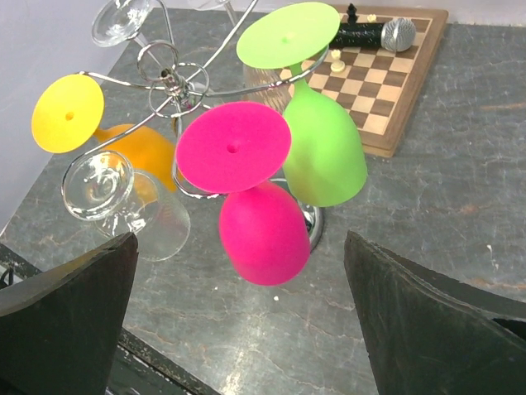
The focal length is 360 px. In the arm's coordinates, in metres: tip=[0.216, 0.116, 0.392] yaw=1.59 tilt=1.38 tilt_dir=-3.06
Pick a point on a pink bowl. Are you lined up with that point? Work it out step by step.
Pink bowl: pixel (265, 239)
Spot straight below the gripper: (341, 337)
Error right in the image ≈ -0.026 m
Error up in the image ≈ 0.050 m
Image right, in the arm's axes = (cos(yaw), sin(yaw)) = (cos(1.59), sin(1.59)) = (-0.019, 1.000)
Image up, in the arm's axes = (-sin(yaw), cos(yaw)) = (-1.000, -0.019)
Move = error right · image right + error up · image up = -0.026 · (-0.019, 1.000) + 0.050 · (-1.000, -0.019) = (-0.050, -0.027) m
Goal = tip + move = (0.216, 0.116) + (-0.050, -0.027) = (0.166, 0.089) m
Distance to move = √((-0.050)² + (-0.027)²) = 0.057 m
Lined up (within 0.02 m)? 0.057 ≥ 0.02, so no
